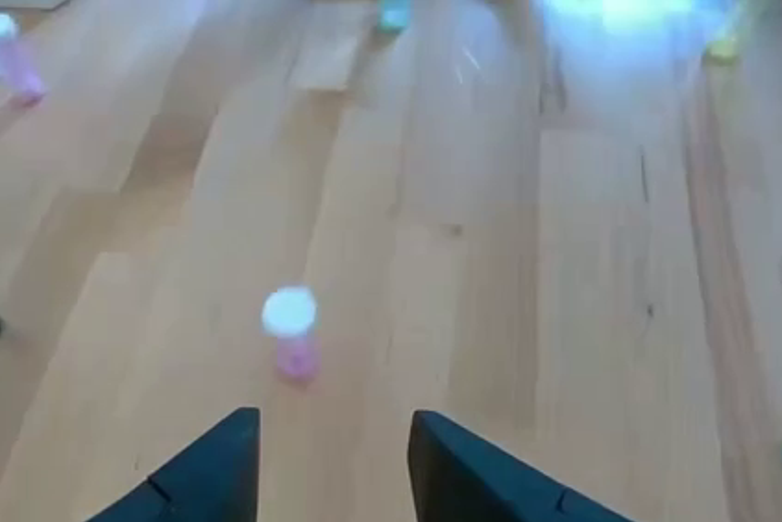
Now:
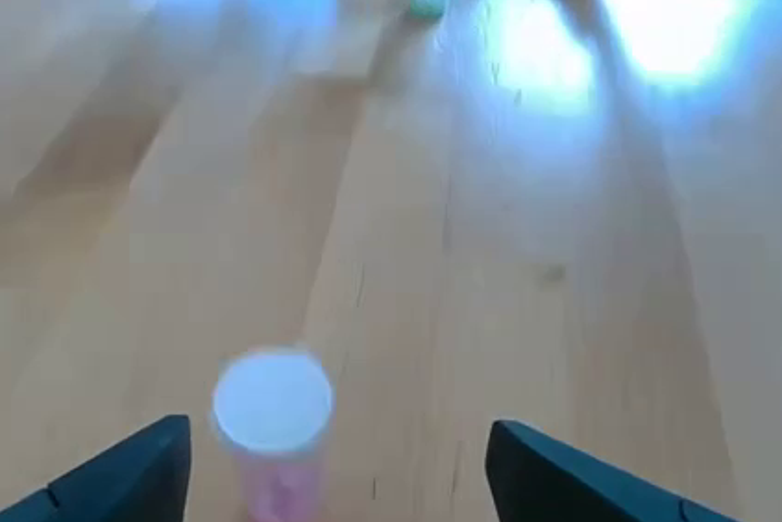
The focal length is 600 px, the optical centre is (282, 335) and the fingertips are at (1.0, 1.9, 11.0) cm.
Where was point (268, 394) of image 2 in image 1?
[286, 310]
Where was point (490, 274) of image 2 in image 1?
[416, 234]
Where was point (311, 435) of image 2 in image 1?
[306, 327]
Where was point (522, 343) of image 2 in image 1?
[429, 278]
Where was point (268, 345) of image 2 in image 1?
[285, 282]
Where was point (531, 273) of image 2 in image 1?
[440, 233]
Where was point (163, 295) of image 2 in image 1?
[221, 256]
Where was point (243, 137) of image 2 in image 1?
[262, 142]
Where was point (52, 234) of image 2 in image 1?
[148, 218]
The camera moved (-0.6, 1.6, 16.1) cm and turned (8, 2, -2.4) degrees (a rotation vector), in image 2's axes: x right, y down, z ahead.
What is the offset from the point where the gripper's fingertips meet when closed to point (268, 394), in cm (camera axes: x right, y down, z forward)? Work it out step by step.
In image 1: (286, 310)
Lens distortion: small
With the camera's turn undone = (286, 310) rotated by (-8, -2, 2.4) degrees = (264, 394)
Shift in x = 264 - 268 = -4 px, too small to triangulate
Depth ≈ 13.5 cm
Right of the camera = (x - centre x) · depth / focal length = (268 - 282) · 13.5 / 600 = -0.3 cm
Down from the camera = (y - centre y) · depth / focal length = (394 - 335) · 13.5 / 600 = 1.3 cm
From the fingertips = (right, down, depth) - fingertips = (-0.3, 1.3, 13.5) - (1.0, 1.9, 11.0) = (-1.3, -0.6, 2.5) cm
Is that point where the fingertips would close? no
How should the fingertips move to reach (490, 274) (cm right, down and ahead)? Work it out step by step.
In image 1: (416, 234)
Lens distortion: small
With the camera's turn undone = (416, 234) rotated by (-8, -2, 2.4) degrees = (395, 324)
Shift in x = 395 - 490 = -95 px
Pixels from centre = 395 - 282 = 113 px
Depth = (focal length · move right - pixels from centre · move ahead) / shift = (600 · (-0.6) - 113 · 16.1) / (-95) = (-360 - 1819.3) / (-95) = -2179.3 / (-95) = 22.9 cm
Right of the camera = (x - centre x) · depth / focal length = (490 - 282) · 22.9 / 600 = 7.9 cm
Down from the camera = (y - centre y) · depth / focal length = (274 - 335) · 22.9 / 600 = -2.3 cm
From the fingertips = (right, down, depth) - fingertips = (7.9, -2.3, 22.9) - (1.0, 1.9, 11.0) = (6.9, -4.2, 11.9) cm
Is that point where the fingertips would close? no
